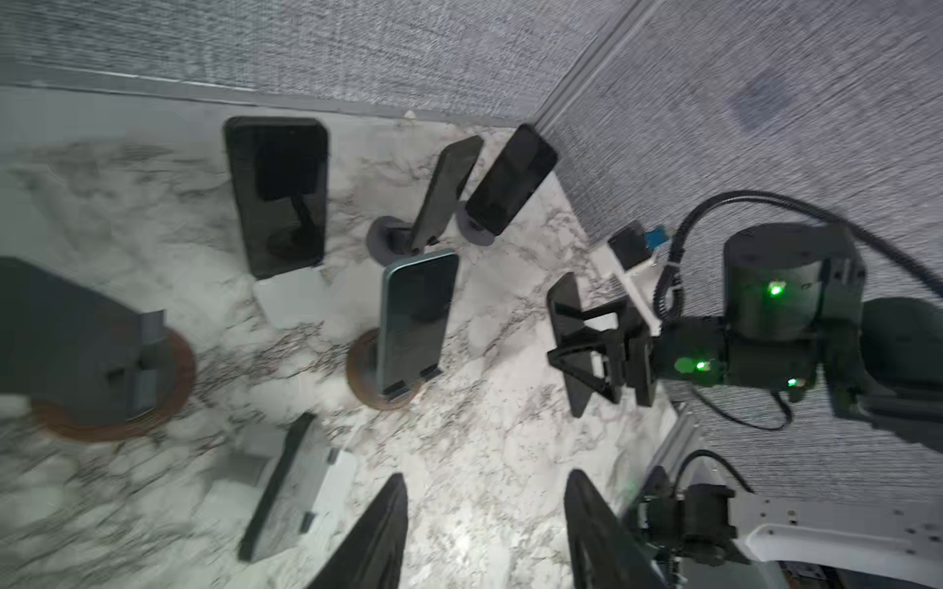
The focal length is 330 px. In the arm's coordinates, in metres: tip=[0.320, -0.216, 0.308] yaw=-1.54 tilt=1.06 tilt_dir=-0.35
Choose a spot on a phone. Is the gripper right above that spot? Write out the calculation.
Phone: pixel (525, 162)
Going straight down, the gripper lands at: (316, 489)
Offset right in the image: about 0.172 m
Offset up in the image: about 0.376 m
Image right, in the arm's axes = (cos(yaw), sin(yaw)) = (cos(-1.54), sin(-1.54)) = (0.031, -1.000)
Image up, in the arm's axes = (-sin(yaw), cos(yaw)) = (1.000, 0.031)
Move = offset right * image right + offset up * image up = 0.172 * (0.031, -1.000) + 0.376 * (1.000, 0.031) = (0.381, -0.160) m
Target = tip + move = (0.320, -0.216) + (0.381, -0.160) = (0.701, -0.376) m
Length of the move = sqrt(0.381^2 + (-0.160)^2) = 0.413 m
Lined up (within 0.02 m)? 0.413 >= 0.02, so no
